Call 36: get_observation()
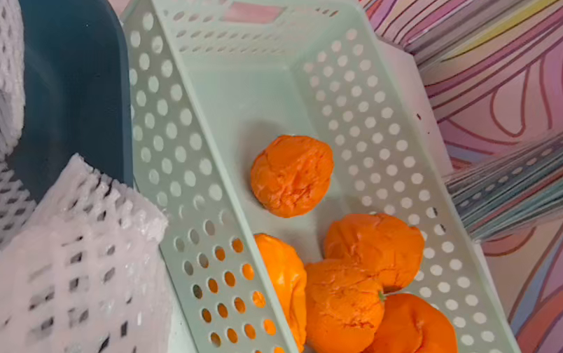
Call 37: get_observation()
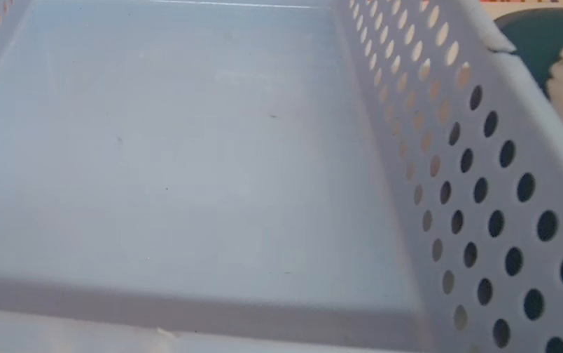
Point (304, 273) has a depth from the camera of 8 inches.
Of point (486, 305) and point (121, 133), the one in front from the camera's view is point (486, 305).
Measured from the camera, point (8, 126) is 10 inches away.
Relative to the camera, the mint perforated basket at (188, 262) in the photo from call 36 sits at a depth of 11 inches.
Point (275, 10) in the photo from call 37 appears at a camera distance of 15 inches.
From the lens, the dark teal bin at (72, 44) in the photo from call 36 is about 11 inches away.
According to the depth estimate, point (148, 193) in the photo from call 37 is 9 inches from the camera.
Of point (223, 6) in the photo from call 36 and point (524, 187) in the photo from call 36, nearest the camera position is point (223, 6) in the photo from call 36.
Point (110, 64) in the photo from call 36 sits 10 inches from the camera.
